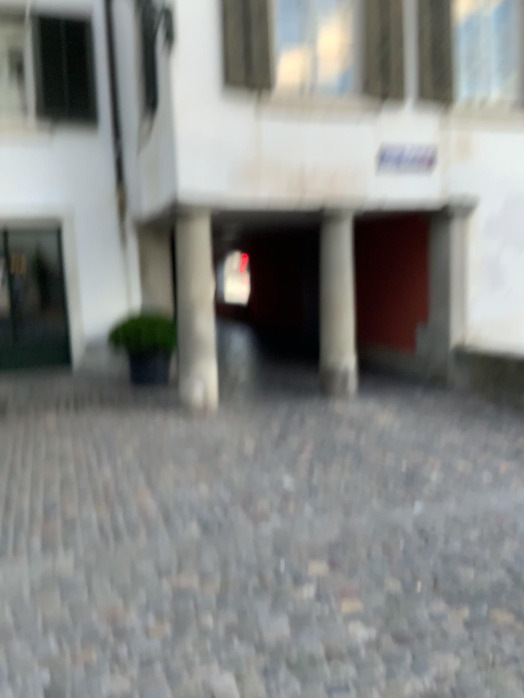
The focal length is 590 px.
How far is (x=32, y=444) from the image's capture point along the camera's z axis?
447 centimetres

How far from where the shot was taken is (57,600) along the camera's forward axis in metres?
2.44

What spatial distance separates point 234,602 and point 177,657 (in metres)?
0.39

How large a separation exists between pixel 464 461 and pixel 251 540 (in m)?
1.99

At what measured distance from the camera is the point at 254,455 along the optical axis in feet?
14.2

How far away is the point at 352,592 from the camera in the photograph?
252 cm

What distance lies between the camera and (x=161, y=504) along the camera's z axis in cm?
342

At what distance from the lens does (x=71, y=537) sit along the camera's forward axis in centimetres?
302

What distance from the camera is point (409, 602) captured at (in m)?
2.45

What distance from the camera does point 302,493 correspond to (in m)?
3.61

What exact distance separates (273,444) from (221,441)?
410 mm

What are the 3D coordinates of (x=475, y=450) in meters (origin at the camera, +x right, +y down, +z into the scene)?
(1.64, 0.83, 4.50)

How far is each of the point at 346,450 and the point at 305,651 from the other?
2.41m

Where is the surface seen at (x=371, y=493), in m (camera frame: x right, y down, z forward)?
(0.68, 0.94, 3.62)

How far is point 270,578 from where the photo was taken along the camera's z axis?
2.62m

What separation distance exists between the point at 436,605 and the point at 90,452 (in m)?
2.73

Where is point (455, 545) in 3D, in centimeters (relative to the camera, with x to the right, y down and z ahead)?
(98, 103, 295)
